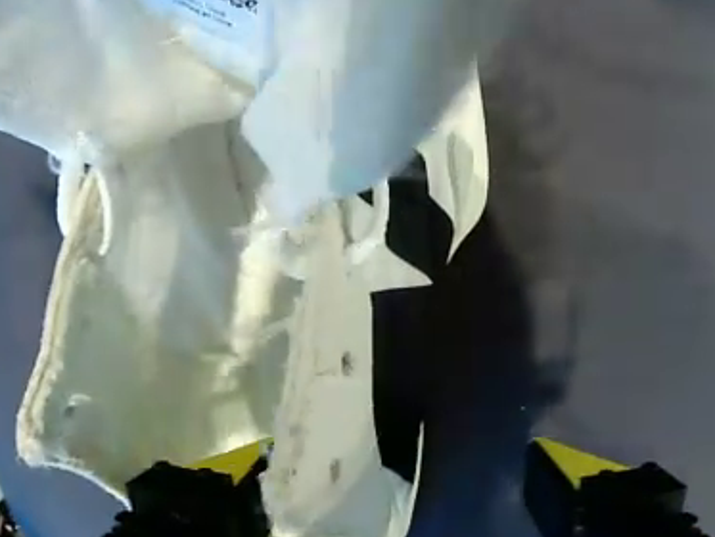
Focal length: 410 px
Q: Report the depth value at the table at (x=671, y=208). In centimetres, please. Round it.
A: ~14 cm
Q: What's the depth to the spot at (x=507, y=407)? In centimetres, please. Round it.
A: ~16 cm
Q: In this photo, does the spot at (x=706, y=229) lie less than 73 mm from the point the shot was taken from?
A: no
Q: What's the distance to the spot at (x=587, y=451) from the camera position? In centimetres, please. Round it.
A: ~15 cm
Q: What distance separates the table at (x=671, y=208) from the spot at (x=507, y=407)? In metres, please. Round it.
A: ~0.12 m
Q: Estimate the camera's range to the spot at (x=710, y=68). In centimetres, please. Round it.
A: ~12 cm
